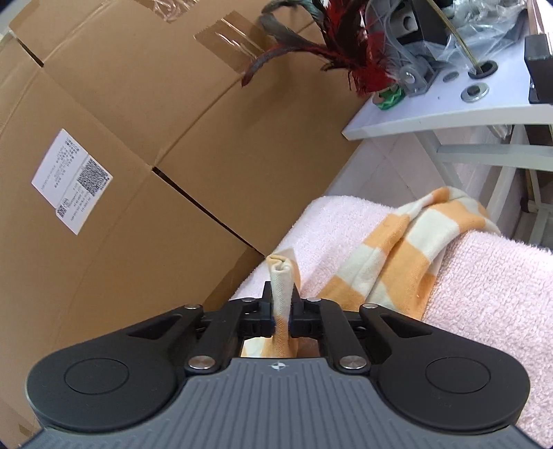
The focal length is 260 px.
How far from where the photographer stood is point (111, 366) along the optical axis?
0.152 ft

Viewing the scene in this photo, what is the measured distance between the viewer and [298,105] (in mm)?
284

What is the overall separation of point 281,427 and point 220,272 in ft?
0.861

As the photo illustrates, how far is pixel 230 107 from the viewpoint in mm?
257

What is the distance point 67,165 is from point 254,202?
22.2 cm

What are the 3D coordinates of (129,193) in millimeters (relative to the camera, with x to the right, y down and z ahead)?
(-159, -37, 234)

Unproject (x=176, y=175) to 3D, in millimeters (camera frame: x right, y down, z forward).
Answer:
(-110, -57, 250)

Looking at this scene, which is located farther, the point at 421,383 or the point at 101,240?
the point at 101,240

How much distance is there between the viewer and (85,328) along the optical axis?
237mm

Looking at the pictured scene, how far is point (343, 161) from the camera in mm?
321

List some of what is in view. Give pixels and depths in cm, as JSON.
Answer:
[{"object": "striped garment", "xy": [281, 276], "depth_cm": 10.5}]

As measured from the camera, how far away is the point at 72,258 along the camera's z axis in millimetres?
219

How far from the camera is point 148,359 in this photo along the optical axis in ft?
0.171

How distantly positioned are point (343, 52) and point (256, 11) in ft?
0.464

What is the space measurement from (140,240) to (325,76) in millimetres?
297

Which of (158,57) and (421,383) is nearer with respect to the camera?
(421,383)

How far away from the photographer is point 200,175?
0.260 m
